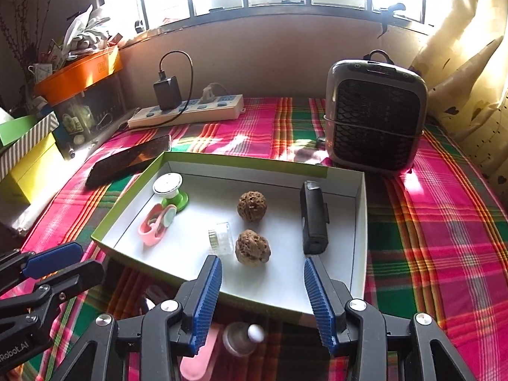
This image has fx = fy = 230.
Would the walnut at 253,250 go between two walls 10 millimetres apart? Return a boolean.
False
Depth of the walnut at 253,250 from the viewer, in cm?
It's about 17.2 centimetres away.
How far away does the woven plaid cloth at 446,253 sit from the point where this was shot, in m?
The woven plaid cloth at 446,253 sits about 0.173 metres away.
